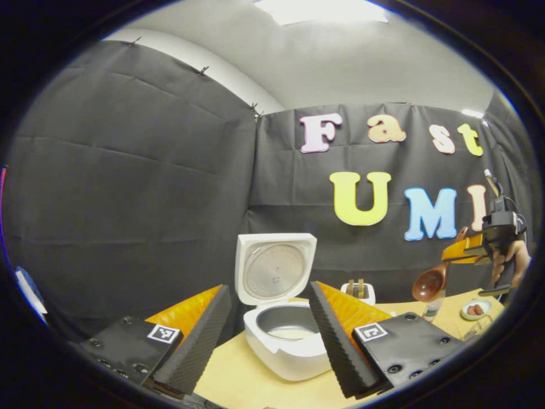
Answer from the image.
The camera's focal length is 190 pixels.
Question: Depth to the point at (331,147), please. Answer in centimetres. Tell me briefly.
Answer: Measured from the camera, the point at (331,147) is 106.4 cm away.

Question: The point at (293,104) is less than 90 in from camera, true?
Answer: no

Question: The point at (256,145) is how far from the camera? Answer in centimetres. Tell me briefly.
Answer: The point at (256,145) has a depth from the camera of 135.3 cm.

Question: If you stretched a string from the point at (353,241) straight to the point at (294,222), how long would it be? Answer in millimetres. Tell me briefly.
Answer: The estimated distance from the point at (294,222) to the point at (353,241) is 367 mm.

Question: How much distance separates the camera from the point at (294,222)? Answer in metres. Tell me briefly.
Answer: Seen from the camera, the point at (294,222) lies at a depth of 1.071 m.

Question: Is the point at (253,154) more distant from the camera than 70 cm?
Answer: yes

